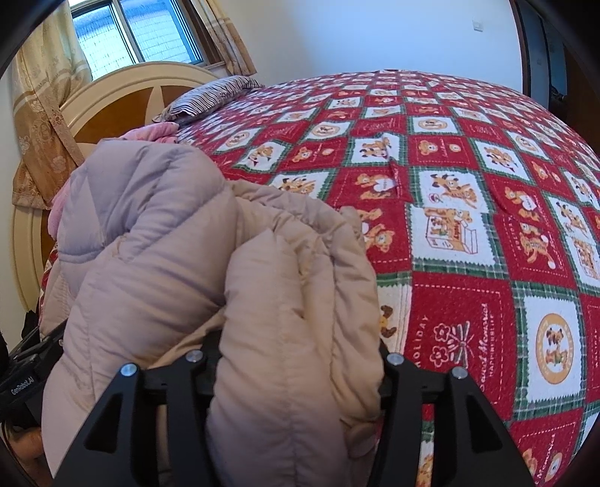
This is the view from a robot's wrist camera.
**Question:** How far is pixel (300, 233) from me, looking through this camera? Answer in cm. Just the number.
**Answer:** 12.8

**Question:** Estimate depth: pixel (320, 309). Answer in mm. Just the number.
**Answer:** 95

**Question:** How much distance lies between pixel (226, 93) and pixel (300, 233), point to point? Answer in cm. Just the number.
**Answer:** 143.4

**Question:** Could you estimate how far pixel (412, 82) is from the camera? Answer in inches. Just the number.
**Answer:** 21.6

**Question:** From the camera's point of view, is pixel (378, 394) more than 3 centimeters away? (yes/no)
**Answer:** yes

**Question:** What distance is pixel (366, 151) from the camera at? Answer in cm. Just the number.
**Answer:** 26.2

